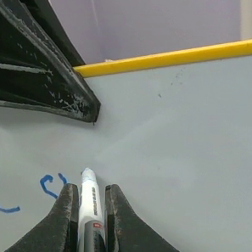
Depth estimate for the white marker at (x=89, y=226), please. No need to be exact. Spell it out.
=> One hundred fourteen millimetres.
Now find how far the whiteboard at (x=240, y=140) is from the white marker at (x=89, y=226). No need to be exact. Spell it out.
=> Ninety-seven millimetres.
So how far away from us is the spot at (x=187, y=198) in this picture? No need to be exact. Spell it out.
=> Two hundred six millimetres.
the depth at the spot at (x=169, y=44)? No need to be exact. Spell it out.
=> Seven hundred ninety-five millimetres.
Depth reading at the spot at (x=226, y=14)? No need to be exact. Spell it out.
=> Six hundred seventy-three millimetres.
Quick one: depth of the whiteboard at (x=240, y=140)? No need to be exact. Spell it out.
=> One hundred eighty-one millimetres.
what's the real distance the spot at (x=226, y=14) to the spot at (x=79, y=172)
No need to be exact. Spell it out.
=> Five hundred thirty-eight millimetres.
